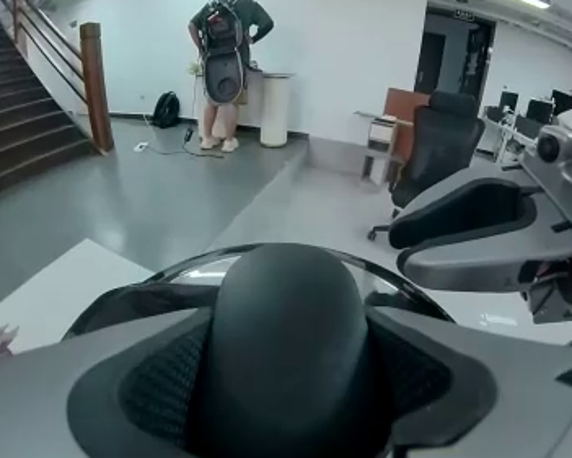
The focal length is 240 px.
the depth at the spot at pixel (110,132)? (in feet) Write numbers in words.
Seven feet.
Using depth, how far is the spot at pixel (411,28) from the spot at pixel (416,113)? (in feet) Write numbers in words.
Four feet.
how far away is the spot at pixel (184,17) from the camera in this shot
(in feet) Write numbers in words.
Seven feet.
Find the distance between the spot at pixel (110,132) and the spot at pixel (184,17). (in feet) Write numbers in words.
Six feet.
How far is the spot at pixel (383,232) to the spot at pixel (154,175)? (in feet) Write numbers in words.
Six feet.
